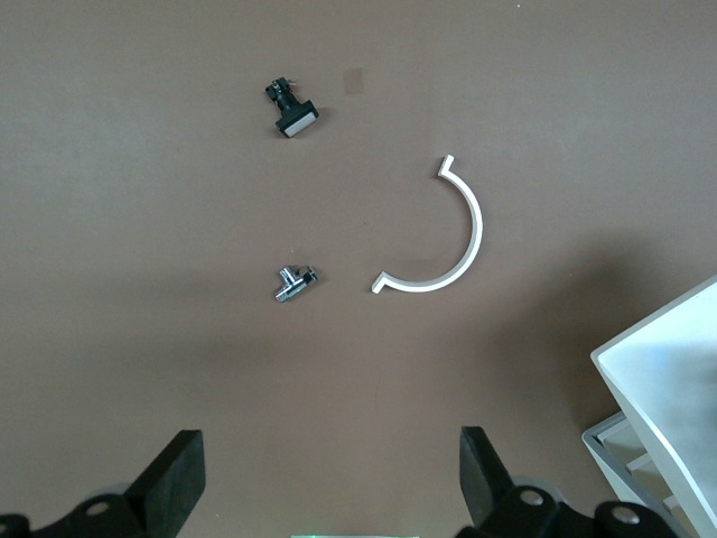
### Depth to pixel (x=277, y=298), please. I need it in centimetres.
Roughly 57.3 cm.

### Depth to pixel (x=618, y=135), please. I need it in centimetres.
Roughly 54.4 cm.

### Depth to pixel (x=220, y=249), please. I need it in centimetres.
Roughly 57.2 cm.

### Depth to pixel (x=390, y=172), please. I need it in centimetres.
Roughly 55.4 cm.

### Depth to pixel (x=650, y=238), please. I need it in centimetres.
Roughly 56.6 cm.

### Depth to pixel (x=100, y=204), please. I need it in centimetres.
Roughly 56.3 cm.

